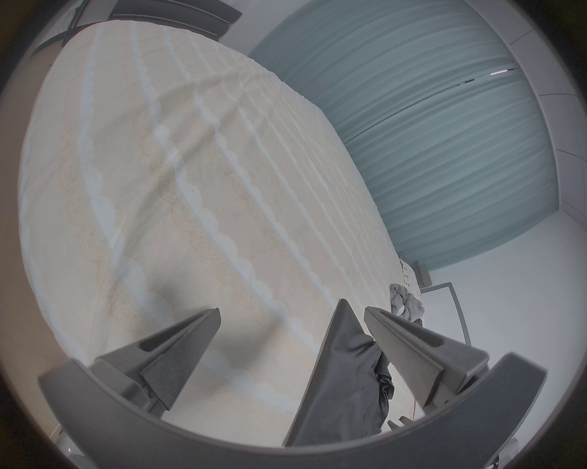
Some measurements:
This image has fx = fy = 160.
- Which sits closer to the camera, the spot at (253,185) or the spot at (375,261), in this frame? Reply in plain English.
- Between the spot at (253,185) and the spot at (375,261), the lens is nearest to the spot at (253,185).
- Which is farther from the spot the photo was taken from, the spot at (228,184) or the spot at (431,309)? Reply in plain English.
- Comparing the spot at (228,184) with the spot at (431,309), the object at greater depth is the spot at (431,309).
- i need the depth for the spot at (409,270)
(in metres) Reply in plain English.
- Looking through the camera, the spot at (409,270) is about 1.203 m away.
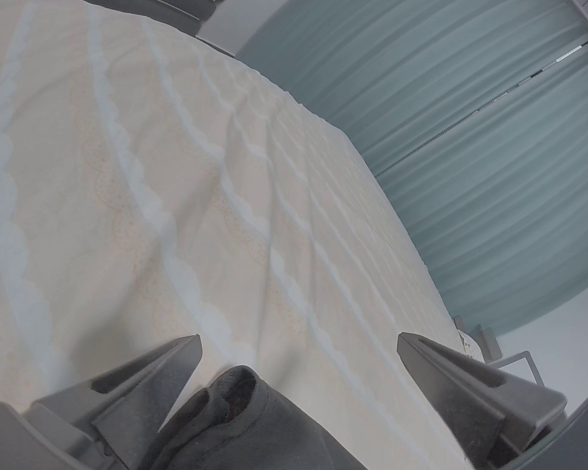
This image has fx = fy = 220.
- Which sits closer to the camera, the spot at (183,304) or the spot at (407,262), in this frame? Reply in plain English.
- Between the spot at (183,304) and the spot at (407,262), the lens is nearest to the spot at (183,304).
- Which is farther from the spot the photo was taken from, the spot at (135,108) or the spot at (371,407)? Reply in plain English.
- Comparing the spot at (135,108) with the spot at (371,407), the object at greater depth is the spot at (371,407).
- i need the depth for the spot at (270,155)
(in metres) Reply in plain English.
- Looking through the camera, the spot at (270,155) is about 0.257 m away.
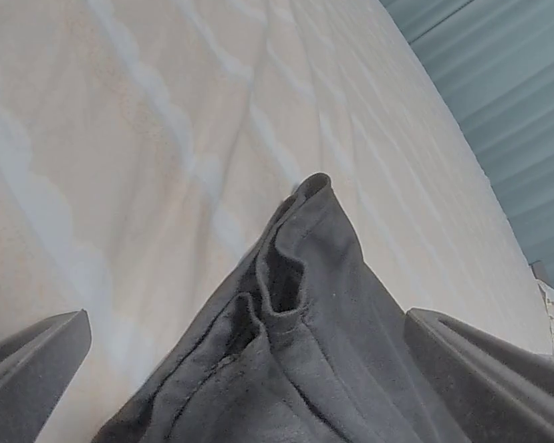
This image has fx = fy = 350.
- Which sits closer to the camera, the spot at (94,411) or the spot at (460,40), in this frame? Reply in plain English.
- Between the spot at (94,411) and the spot at (460,40), the lens is nearest to the spot at (94,411).
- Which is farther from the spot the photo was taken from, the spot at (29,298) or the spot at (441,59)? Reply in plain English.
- Comparing the spot at (29,298) with the spot at (441,59), the object at greater depth is the spot at (441,59).
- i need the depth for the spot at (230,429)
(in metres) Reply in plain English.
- Looking through the camera, the spot at (230,429) is about 0.116 m away.
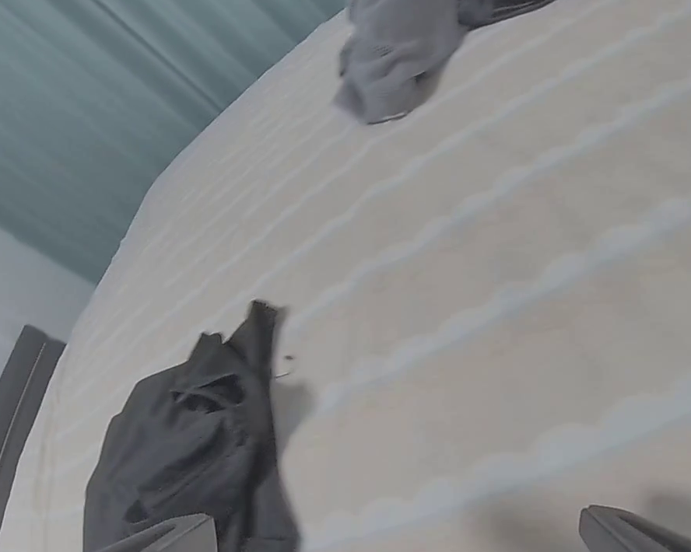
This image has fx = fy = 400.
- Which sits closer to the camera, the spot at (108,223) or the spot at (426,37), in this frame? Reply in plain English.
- Between the spot at (108,223) and the spot at (426,37), the lens is nearest to the spot at (426,37).
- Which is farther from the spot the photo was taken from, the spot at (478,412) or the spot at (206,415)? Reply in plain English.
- Comparing the spot at (478,412) with the spot at (206,415), the object at greater depth is the spot at (206,415).
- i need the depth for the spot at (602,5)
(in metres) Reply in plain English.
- Looking through the camera, the spot at (602,5) is about 0.270 m away.
